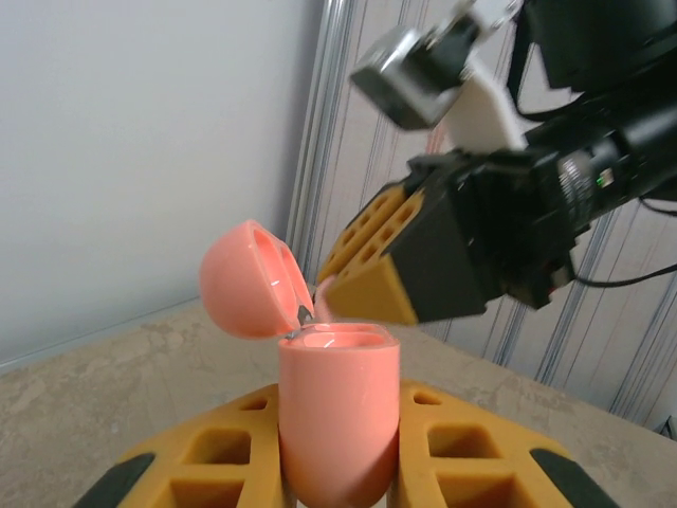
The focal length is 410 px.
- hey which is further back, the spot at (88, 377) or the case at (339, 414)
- the spot at (88, 377)
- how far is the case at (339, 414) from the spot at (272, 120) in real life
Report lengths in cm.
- 83.6 centimetres
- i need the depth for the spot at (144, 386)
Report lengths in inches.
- 19.0 inches
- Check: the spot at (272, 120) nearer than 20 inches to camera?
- no
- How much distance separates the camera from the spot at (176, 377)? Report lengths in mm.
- 508 millimetres
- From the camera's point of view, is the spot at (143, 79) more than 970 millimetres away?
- no
